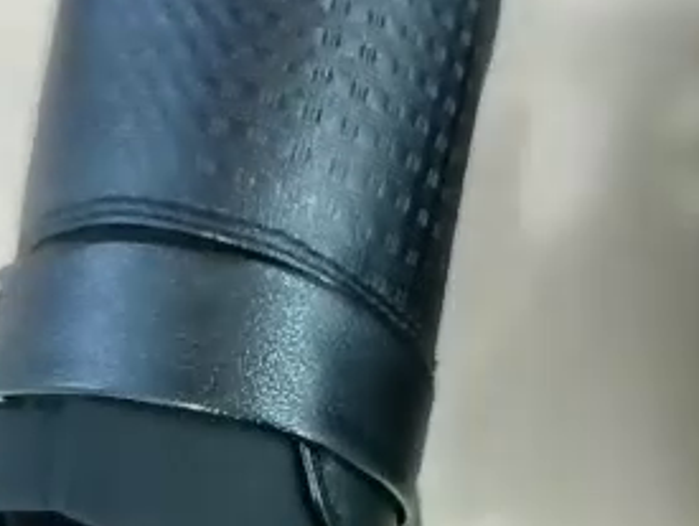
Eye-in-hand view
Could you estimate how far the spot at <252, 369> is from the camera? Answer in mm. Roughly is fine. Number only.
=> 107
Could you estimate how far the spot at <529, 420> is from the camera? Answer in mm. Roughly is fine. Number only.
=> 277
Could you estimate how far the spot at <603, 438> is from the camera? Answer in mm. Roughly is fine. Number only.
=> 275
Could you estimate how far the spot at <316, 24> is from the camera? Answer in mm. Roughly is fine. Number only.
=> 123
